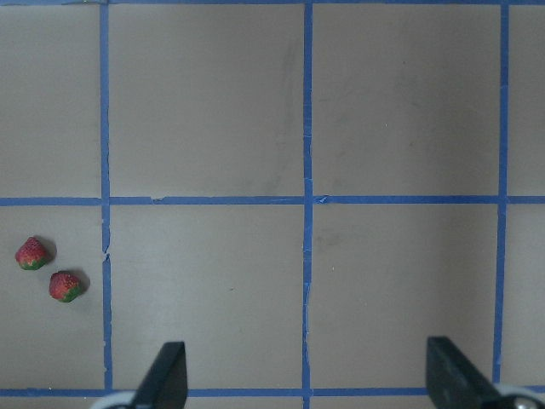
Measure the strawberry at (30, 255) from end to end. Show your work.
Actual span ≈ 3.0 cm
Opposite edges: (22, 246), (41, 266)
Apparent span = √((41 − 22)² + (266 − 246)²) = 28 px
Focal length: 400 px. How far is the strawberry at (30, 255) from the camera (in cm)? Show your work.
Depth = focal length × actual span ÷ apparent span = 400 × 3.0 ÷ 28 = 42.9 cm
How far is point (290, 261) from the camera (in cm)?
47.9
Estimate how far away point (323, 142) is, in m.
0.472
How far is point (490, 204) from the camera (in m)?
0.477
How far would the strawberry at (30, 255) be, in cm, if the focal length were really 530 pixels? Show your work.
Depth = focal length × actual span ÷ apparent span = 530 × 3.0 ÷ 28 = 56.8 cm
